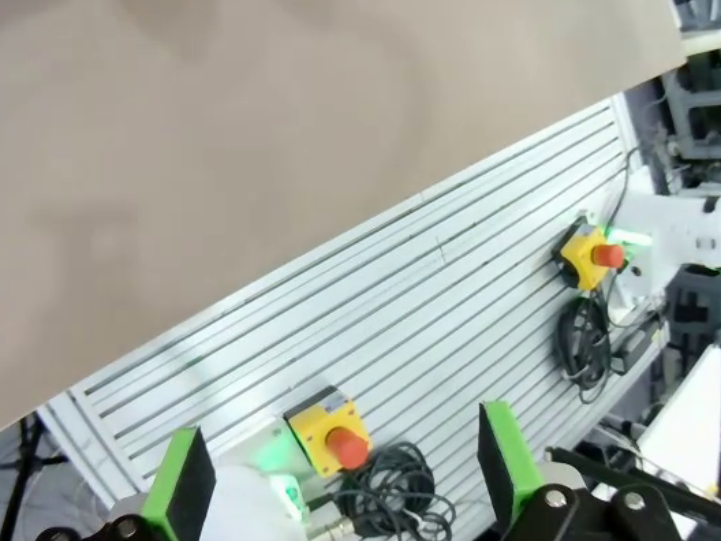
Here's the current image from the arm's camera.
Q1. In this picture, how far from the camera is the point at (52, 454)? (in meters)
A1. The camera is 1.012 m from the point at (52, 454).

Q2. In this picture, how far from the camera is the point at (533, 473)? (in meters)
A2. The camera is 0.101 m from the point at (533, 473).

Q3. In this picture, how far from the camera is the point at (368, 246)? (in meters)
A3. The camera is 0.610 m from the point at (368, 246).

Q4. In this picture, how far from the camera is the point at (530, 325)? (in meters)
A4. The camera is 0.761 m from the point at (530, 325).

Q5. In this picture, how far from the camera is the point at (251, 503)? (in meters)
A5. The camera is 0.480 m from the point at (251, 503).

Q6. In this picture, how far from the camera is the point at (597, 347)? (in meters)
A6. The camera is 0.810 m from the point at (597, 347).

